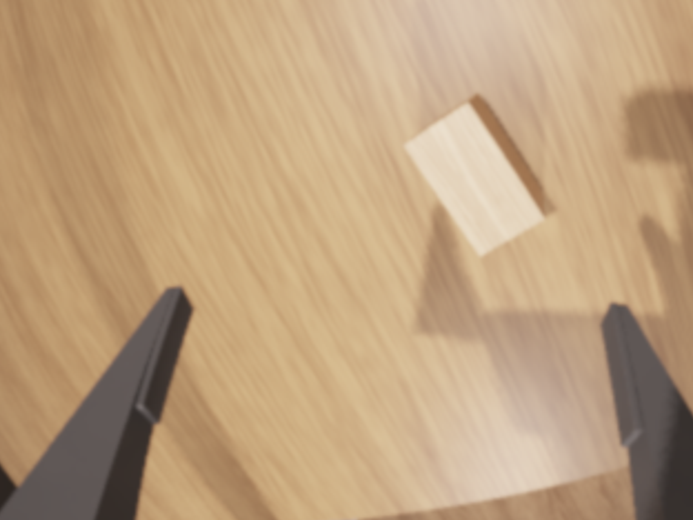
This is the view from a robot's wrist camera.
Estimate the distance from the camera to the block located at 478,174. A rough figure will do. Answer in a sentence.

It's about 11 in away.

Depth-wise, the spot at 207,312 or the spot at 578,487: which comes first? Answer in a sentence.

The closer one is the spot at 207,312.

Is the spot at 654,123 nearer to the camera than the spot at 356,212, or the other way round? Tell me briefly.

Going with the spot at 654,123.

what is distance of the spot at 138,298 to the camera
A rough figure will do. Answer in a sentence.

The camera is 19 in from the spot at 138,298.

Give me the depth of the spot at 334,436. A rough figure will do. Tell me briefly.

Approximately 18 in.

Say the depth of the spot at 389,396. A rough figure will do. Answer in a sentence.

It's about 17 in away.

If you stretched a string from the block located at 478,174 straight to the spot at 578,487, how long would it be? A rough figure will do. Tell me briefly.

Best guess: 54 in.

